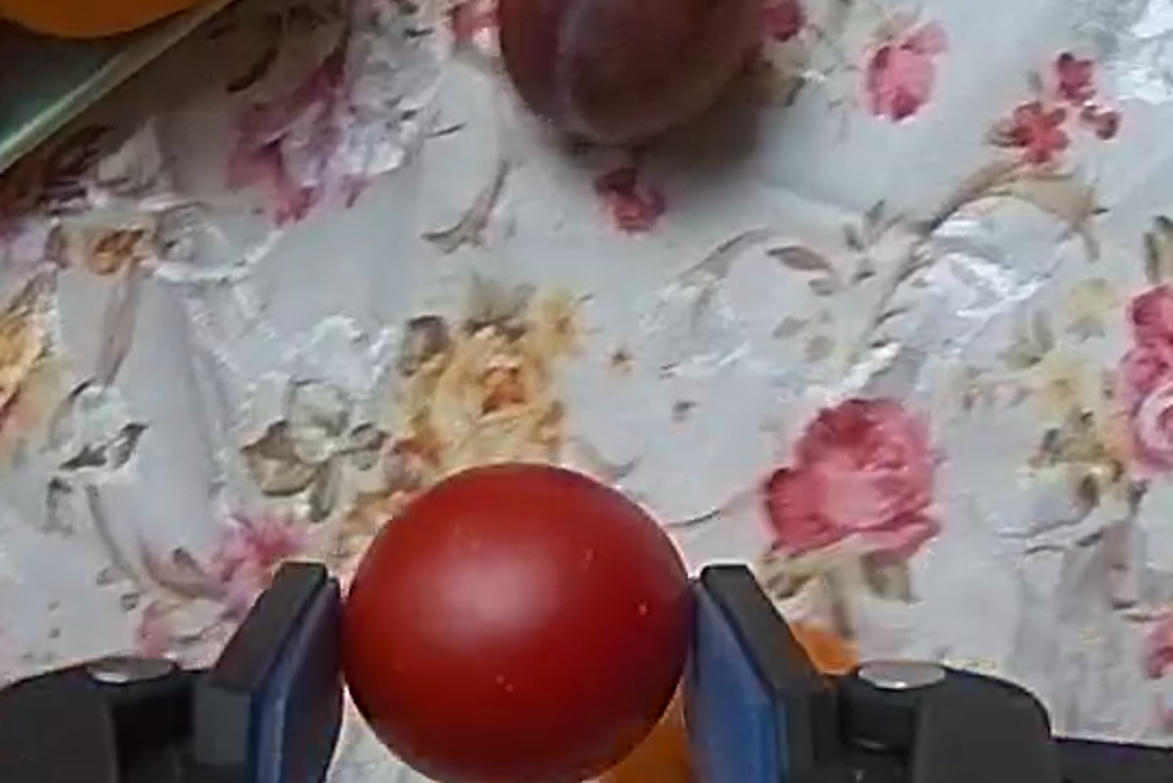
I'm about to grab the red cherry tomato @ <520, 609>. How wide is it?
(a) 0.007 m
(b) 0.014 m
(c) 0.028 m
(c)
Depth to the red cherry tomato @ <520, 609>, please.
(a) 0.070 m
(b) 0.039 m
(c) 0.127 m
(d) 0.229 m
(c)
